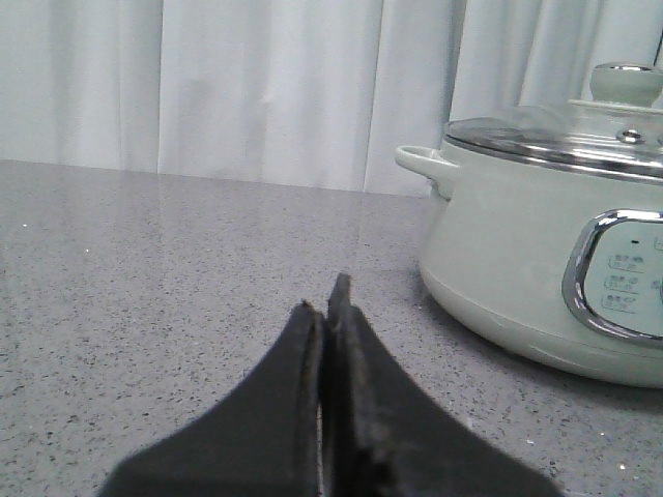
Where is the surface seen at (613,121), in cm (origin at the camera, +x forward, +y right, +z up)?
(33.5, 18.4, 6.8)

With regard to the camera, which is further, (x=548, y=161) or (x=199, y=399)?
(x=548, y=161)

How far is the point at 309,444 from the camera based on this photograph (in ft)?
0.24

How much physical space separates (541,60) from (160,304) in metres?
0.62

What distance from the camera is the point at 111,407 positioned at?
0.26m

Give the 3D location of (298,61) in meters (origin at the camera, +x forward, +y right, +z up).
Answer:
(0.731, -0.048, 0.235)

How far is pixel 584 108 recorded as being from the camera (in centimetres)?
35.7

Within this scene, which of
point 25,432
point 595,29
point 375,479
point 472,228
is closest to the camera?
point 375,479

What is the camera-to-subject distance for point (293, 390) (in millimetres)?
78

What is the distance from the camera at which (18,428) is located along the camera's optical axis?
0.24 metres

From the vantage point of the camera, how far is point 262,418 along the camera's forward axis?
0.228 ft

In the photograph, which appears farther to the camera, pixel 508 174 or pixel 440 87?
pixel 440 87

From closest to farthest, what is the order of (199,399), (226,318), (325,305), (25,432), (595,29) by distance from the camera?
1. (25,432)
2. (199,399)
3. (226,318)
4. (325,305)
5. (595,29)

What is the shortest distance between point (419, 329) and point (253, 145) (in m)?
0.48

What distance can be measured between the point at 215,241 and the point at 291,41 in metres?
0.35

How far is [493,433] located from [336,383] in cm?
19.5

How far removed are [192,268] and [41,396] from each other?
0.611ft

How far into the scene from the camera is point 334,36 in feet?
2.36

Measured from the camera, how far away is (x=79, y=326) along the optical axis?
331 mm

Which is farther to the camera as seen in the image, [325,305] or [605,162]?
[325,305]

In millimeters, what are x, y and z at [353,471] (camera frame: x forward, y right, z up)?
(71, 3, -34)

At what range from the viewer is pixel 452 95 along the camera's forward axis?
752 mm

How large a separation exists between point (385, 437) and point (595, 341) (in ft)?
0.88
